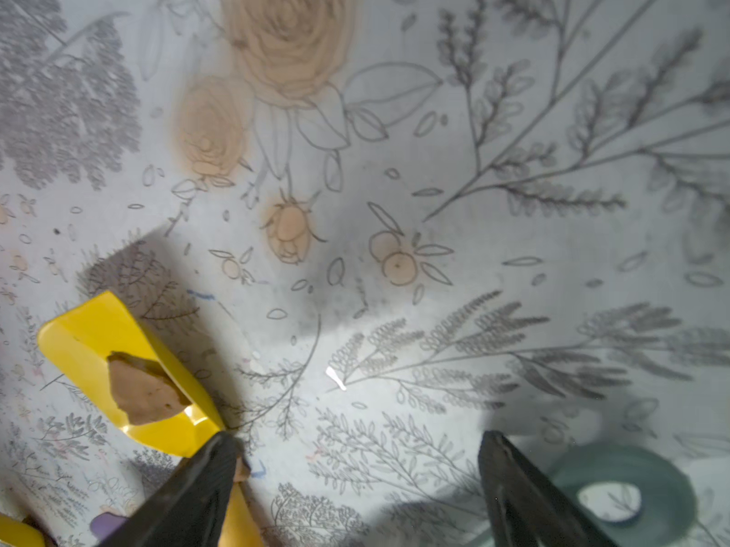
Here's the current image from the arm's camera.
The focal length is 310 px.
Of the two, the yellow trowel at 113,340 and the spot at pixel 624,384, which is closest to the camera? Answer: spot at pixel 624,384
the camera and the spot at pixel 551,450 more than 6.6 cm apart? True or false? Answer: True
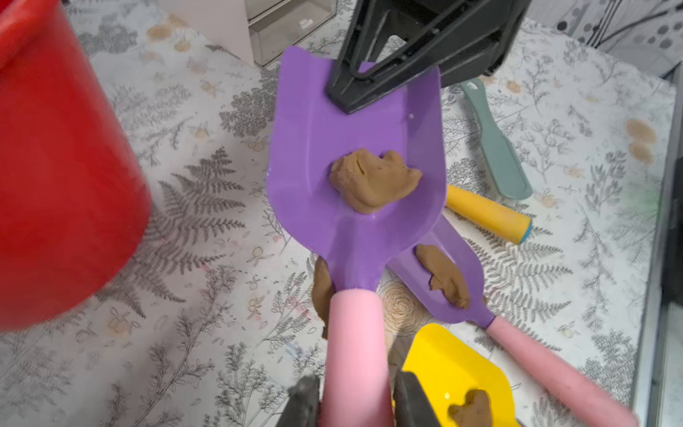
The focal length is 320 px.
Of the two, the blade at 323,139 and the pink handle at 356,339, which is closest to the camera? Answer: pink handle
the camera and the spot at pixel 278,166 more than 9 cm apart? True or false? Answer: True
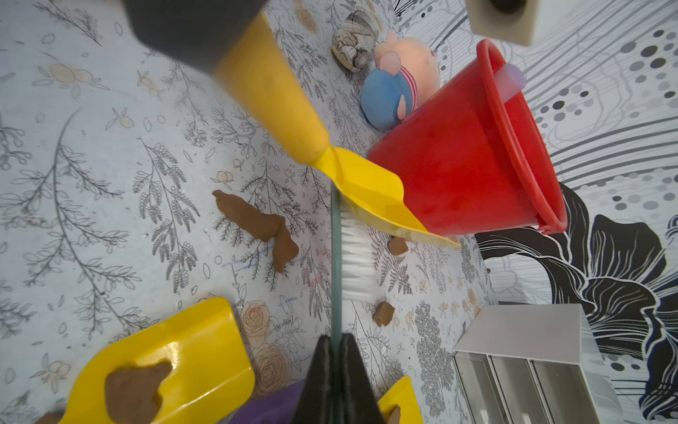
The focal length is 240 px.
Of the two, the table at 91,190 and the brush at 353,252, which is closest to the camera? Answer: brush
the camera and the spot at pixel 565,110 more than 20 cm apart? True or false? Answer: True
